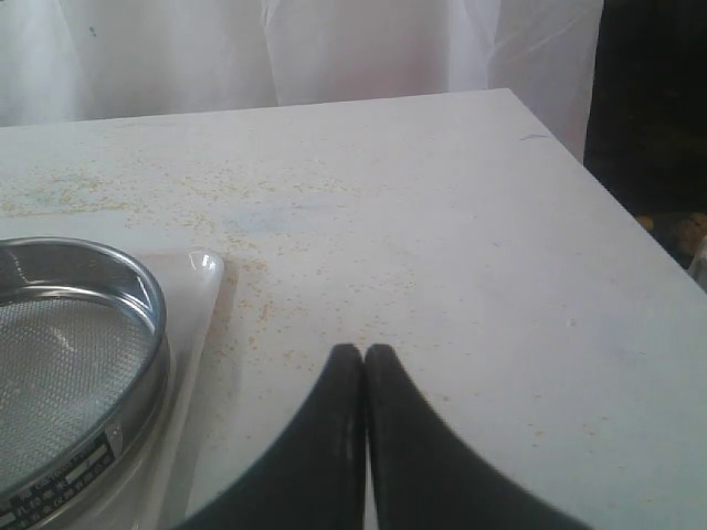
Q1. What is the distance between the camera and pixel [629, 35]? In m, please. A rough figure will do.
A1. Roughly 1.56 meters.

Q2. the depth at pixel [291, 92]? In m, please. A rough figure will do.
A2. Roughly 0.74 meters.

Q3. At what distance from the camera does pixel [629, 326] appear? In m, please. A rough figure will do.
A3. Roughly 0.36 meters.

Q4. From where the camera stands, is pixel [251, 120] or pixel [694, 371] closer?
A4. Pixel [694, 371].

Q5. Need depth of pixel [224, 340] from the camera. In m, please. A rough figure will do.
A5. Roughly 0.36 meters.

Q6. How much distance lies between pixel [629, 35] and pixel [694, 371], point to point? In m, please. A rough figure will do.
A6. Roughly 1.52 meters.

Q7. Depth reading at pixel [114, 274]? In m, please. A rough figure will do.
A7. Roughly 0.37 meters.

